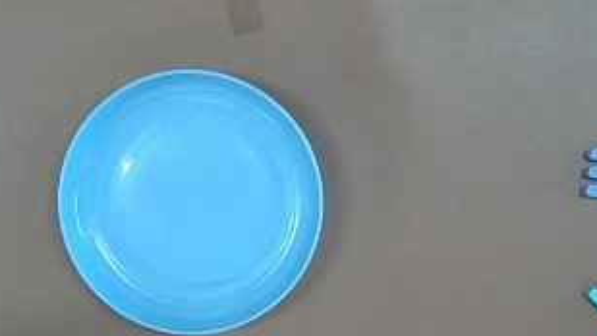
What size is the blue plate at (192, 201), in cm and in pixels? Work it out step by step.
Physical size: about 19.9 cm
Edge pixels: (56, 202), (323, 202)
Size in pixels = 323 - 56 = 267 px
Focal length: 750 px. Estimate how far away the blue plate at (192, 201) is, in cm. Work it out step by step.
Depth = focal length * physical size / size in pixels = 750 * 19.9 / 267 = 55.9 cm
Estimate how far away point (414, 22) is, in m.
0.558
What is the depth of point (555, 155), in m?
0.562
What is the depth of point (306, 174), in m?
0.557
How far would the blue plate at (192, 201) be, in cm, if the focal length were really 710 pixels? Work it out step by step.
Depth = focal length * physical size / size in pixels = 710 * 19.9 / 267 = 52.9 cm
